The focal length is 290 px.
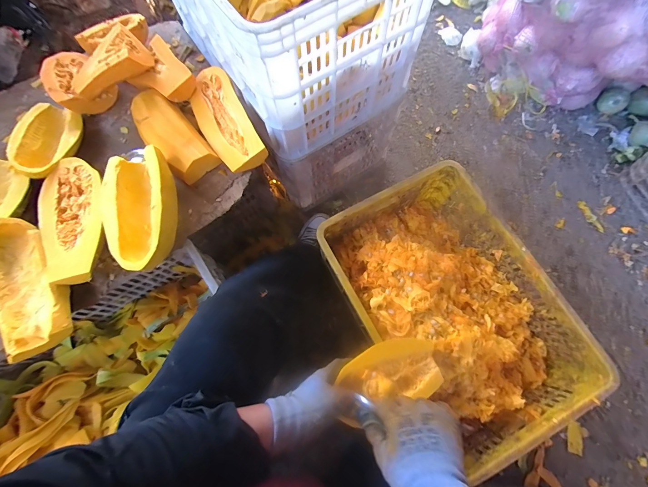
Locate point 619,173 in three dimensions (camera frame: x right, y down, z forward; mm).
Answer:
(908, -214, 898)

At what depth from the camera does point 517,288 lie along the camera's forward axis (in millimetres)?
640

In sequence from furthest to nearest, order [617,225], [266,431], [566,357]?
[617,225], [566,357], [266,431]

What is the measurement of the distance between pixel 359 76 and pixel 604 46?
619 millimetres

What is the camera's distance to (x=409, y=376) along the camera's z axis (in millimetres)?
458

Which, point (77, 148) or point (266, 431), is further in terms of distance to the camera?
point (77, 148)

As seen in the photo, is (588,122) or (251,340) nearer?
(251,340)

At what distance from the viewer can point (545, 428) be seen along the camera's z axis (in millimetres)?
486

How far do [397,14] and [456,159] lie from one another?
0.565 m

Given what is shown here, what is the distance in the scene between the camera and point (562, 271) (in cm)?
83.4

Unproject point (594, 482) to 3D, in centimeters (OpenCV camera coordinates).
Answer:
(62.8, 55.5, 67.9)

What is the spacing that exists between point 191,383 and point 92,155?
0.544 m

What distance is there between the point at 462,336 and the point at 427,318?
0.063 metres

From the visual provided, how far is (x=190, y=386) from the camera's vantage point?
1.174ft

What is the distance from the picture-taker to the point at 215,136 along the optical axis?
0.580 meters

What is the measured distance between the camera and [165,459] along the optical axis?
0.961 ft

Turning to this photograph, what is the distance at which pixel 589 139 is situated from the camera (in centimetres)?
94.2

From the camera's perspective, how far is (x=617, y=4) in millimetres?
638

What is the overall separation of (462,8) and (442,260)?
1.119 m

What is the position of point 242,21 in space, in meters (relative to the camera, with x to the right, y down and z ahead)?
(-0.099, -0.271, 0.357)

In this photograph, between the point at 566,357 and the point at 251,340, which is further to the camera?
the point at 566,357

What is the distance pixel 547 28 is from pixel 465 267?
66.3cm

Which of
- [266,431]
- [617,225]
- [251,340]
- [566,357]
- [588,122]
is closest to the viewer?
[266,431]
